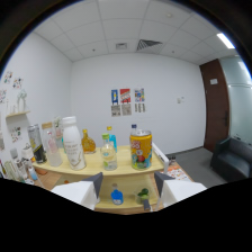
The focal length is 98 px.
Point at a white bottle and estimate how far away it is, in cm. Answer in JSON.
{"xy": [73, 144], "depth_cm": 22.4}
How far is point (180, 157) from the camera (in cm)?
214.1
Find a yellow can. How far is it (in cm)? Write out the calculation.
Pixel: (141, 148)
Edge pixels: (130, 149), (151, 149)
Apparent span = 151 − 130 = 21 px
Actual span ≈ 4.8 cm
Distance = focal length × actual span ÷ apparent span = 98 × 4.8 ÷ 21 = 22.4 cm
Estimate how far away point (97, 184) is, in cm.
9.9
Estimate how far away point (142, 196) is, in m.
0.266
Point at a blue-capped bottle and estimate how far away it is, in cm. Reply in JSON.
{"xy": [116, 196], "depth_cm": 26.3}
